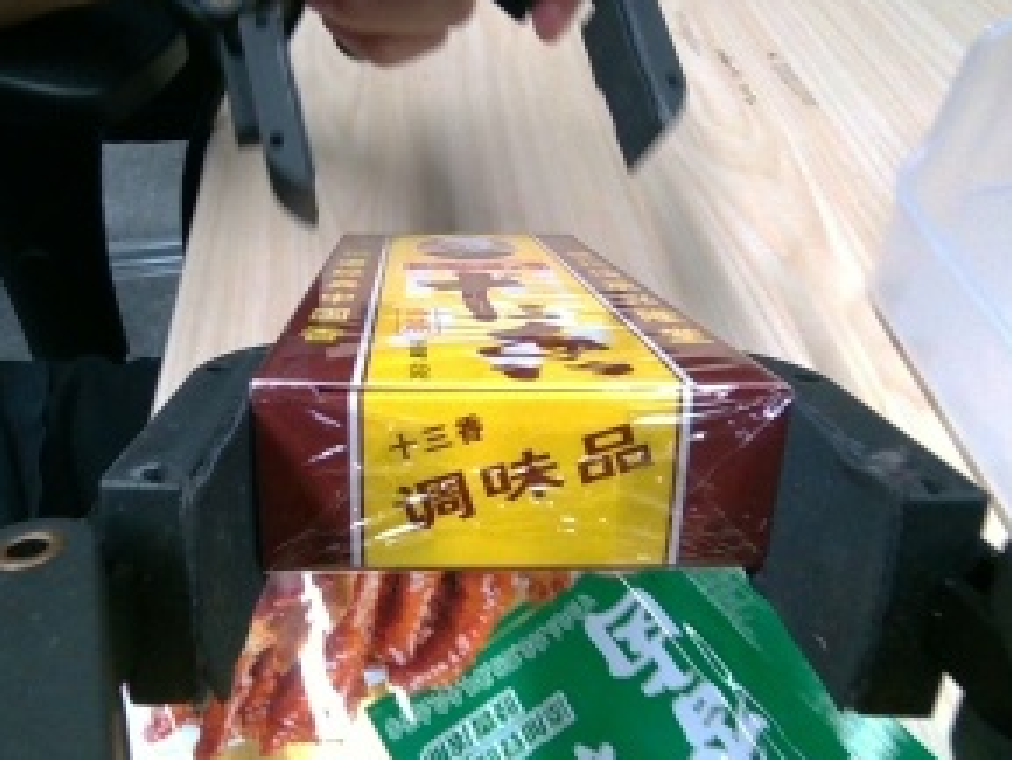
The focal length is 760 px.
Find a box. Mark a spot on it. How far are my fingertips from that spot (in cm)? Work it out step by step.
Where the fingertips would meet: pixel (486, 387), depth ≈ 11.2 cm
Box: pixel (520, 432), depth ≈ 7.3 cm
Forward = object depth - fingertip depth = 7.3 - 11.2 = -3.9 cm
Right of the fingertips ≈ 0.0 cm
Down from the fingertips ≈ 0.2 cm
Distance = sqrt(forward^2 + right^2 + down^2) = sqrt((-3.9)^2 + 0.0^2 + 0.2^2) = 3.9 cm
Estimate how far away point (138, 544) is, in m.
0.063
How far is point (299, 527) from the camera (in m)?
0.076
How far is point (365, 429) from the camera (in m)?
0.073
